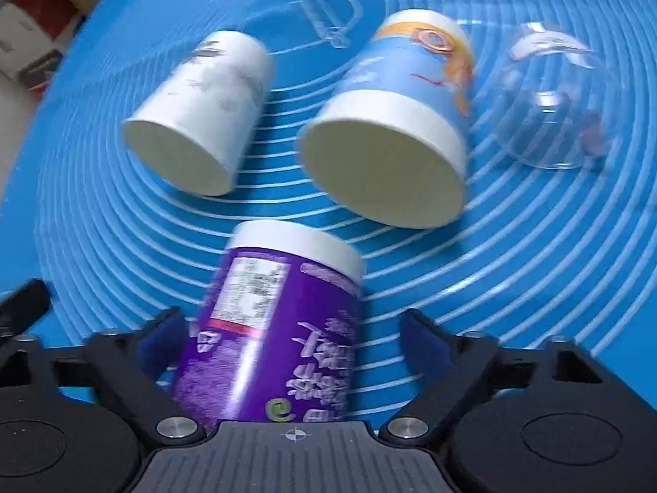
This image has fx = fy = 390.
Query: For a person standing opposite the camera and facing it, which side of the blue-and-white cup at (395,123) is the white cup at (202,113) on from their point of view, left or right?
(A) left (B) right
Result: B
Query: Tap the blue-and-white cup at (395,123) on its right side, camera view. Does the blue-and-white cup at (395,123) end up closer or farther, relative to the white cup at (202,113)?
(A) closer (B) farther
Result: A
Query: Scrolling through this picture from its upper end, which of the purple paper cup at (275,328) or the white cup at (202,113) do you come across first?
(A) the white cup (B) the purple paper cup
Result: A
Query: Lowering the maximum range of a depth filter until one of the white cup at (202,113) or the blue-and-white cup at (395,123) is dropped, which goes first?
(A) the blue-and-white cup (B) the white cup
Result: B
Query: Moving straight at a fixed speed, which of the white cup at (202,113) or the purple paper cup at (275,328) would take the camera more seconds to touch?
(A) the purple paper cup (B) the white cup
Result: B
